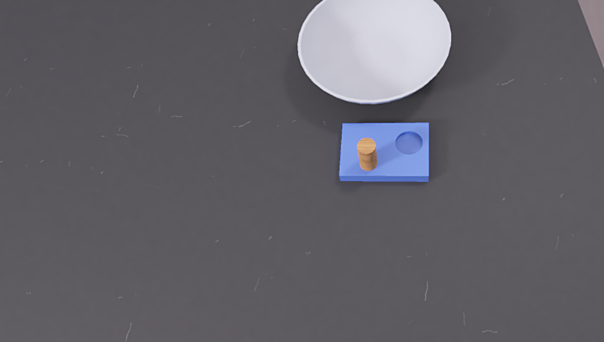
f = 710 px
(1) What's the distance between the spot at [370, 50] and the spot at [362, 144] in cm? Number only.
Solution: 15.9
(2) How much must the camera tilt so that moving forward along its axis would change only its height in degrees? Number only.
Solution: 30
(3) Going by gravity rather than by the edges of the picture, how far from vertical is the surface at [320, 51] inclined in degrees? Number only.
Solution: 49
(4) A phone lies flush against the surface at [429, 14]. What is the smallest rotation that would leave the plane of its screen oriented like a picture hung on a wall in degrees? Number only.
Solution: 34
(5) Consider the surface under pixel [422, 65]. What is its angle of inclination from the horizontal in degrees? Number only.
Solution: 35
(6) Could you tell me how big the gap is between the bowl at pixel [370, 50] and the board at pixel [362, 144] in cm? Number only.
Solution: 2.1
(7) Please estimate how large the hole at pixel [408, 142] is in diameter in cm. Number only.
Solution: 2.9
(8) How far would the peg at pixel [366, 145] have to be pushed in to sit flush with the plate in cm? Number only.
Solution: 3.6
